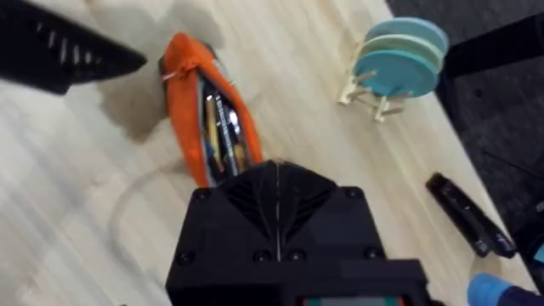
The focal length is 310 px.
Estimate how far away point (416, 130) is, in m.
0.536
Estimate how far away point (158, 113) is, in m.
0.421
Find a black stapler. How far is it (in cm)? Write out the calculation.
Location: (467, 216)
Edge pixels: (428, 181), (504, 257)
Size in pixels = sqrt((504 - 428)**2 + (257 - 181)**2) = 107 px
True size ~ 17.4 cm
Depth = focal length * true size / size in pixels = 310 * 17.4 / 107 = 50.4 cm
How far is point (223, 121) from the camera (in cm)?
40.6
